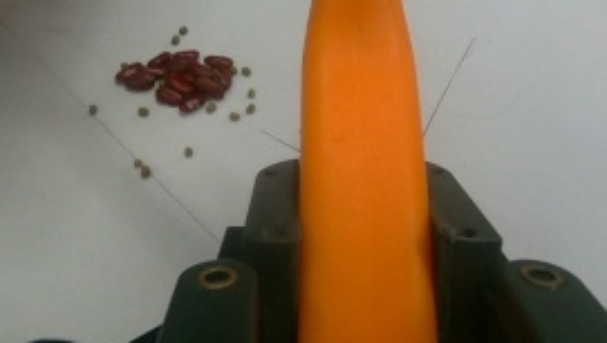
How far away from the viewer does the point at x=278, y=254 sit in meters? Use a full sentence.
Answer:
The distance from the camera to the point at x=278, y=254 is 0.08 meters.
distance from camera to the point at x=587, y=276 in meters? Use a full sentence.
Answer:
Looking through the camera, the point at x=587, y=276 is about 0.21 meters away.
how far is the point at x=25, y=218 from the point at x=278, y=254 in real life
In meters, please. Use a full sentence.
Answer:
A straight line from the point at x=278, y=254 to the point at x=25, y=218 would be 0.18 meters long.
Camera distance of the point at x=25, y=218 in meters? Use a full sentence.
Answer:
The image puts the point at x=25, y=218 at a depth of 0.21 meters.
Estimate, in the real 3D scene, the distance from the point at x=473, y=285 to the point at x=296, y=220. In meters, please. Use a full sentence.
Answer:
The point at x=296, y=220 lies at a distance from the point at x=473, y=285 of about 0.03 meters.
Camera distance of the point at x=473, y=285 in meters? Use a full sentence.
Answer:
Seen from the camera, the point at x=473, y=285 lies at a depth of 0.08 meters.
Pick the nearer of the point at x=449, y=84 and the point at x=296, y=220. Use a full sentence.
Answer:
Between the point at x=449, y=84 and the point at x=296, y=220, the one closer to the camera is the point at x=296, y=220.
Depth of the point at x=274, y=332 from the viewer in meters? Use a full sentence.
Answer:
Looking through the camera, the point at x=274, y=332 is about 0.08 meters away.
